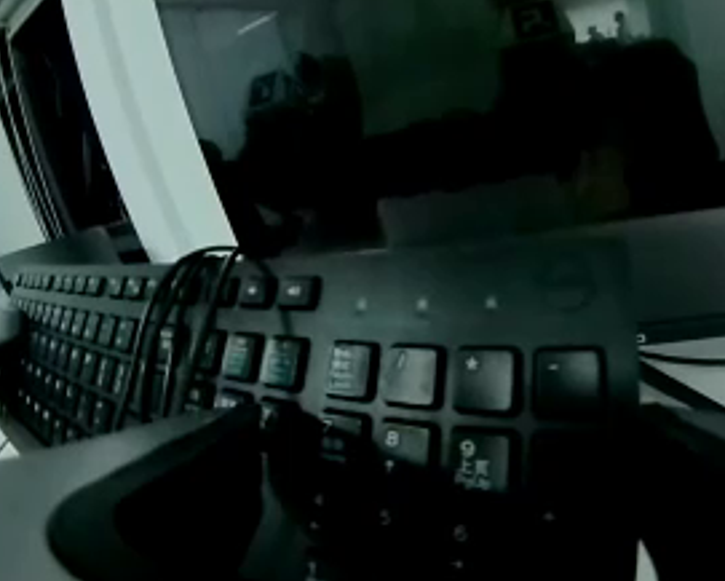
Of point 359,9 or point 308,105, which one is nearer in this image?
point 359,9

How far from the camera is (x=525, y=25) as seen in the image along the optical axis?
181 millimetres

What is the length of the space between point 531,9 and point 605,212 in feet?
0.432

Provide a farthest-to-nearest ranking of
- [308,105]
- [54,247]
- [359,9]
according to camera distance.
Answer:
[54,247]
[308,105]
[359,9]

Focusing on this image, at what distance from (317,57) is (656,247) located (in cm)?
25.9

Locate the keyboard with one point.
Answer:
[407,453]

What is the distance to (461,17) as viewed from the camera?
0.193 m

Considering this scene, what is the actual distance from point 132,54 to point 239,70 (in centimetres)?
47.5

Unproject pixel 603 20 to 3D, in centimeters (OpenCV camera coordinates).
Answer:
(12.7, -14.3, 16.1)

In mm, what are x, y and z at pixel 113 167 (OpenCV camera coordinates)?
(-469, -210, 690)

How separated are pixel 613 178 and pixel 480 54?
110mm

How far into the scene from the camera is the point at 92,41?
58.1 centimetres

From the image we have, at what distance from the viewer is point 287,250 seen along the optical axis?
1.145 ft

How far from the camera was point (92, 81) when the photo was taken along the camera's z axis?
2.029 feet

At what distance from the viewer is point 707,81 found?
0.151 metres

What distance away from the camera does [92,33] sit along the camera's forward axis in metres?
0.573

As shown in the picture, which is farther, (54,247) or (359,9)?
(54,247)

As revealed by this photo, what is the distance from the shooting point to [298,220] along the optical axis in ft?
1.070
